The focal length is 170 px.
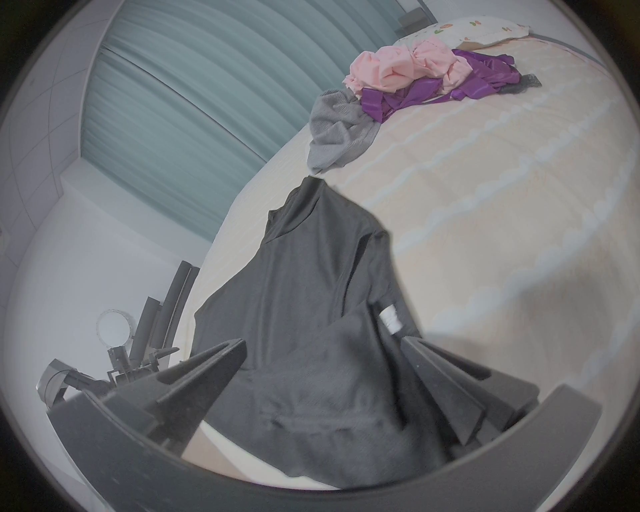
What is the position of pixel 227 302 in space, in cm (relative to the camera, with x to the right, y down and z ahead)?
(-20.2, 10.2, 34.7)

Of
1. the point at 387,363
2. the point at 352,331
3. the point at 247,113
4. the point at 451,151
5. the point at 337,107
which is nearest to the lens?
the point at 387,363

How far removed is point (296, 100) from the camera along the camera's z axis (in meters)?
1.039

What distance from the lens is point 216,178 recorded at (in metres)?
1.600

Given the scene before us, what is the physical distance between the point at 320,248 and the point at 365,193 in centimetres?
9.2

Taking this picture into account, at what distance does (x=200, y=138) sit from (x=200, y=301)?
1.598 m

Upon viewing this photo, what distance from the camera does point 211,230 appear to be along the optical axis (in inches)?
90.18

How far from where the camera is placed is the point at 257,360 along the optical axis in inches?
7.58

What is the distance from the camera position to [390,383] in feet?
0.294

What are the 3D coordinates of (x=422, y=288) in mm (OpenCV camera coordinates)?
(77, 24, 116)

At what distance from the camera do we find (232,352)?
0.073 meters

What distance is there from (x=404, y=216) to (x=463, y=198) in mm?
57

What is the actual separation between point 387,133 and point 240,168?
1.684 metres

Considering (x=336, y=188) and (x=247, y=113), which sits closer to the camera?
(x=336, y=188)

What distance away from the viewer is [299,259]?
0.234 meters

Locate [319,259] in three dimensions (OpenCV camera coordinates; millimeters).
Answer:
(0, 4, 201)

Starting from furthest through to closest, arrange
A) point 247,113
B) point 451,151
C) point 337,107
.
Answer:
point 247,113, point 337,107, point 451,151

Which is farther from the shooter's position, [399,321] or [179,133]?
[179,133]

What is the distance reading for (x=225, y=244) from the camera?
2.173 ft

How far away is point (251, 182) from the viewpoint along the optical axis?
1.082 meters

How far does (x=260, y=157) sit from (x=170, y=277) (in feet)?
6.383

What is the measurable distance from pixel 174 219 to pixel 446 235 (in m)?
2.935

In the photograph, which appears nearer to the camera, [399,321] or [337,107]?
[399,321]
